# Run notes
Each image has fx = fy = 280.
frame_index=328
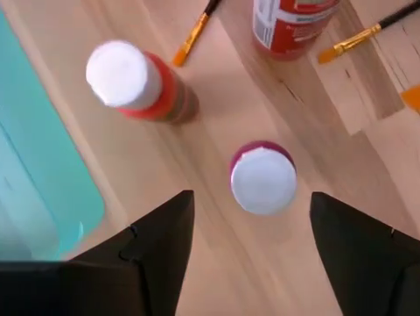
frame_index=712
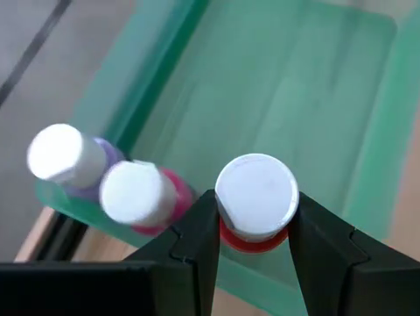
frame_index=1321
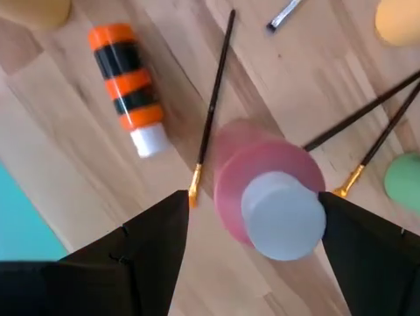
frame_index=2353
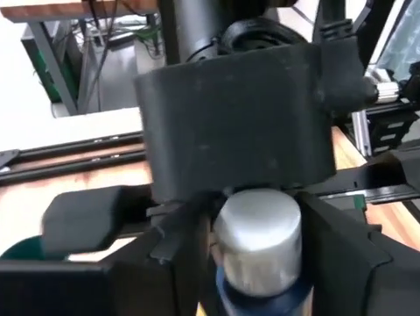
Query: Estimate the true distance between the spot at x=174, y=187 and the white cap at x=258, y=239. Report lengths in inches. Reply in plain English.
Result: Close to 1 in.
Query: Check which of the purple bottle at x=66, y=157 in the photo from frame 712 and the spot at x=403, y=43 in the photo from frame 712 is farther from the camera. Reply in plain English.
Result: The spot at x=403, y=43 in the photo from frame 712 sits farther back.
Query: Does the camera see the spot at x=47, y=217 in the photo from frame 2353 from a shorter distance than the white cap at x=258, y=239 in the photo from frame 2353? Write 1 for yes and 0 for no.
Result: 0
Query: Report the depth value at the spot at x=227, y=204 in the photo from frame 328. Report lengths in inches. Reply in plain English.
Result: 8 in.
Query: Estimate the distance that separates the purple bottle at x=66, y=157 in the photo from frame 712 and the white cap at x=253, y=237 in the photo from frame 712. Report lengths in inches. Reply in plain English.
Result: I'd say 3 in.
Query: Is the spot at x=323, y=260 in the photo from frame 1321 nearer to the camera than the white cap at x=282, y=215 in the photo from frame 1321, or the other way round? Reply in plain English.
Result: It's the white cap at x=282, y=215 in the photo from frame 1321.
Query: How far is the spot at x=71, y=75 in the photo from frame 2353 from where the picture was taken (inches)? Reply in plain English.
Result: About 70 in.
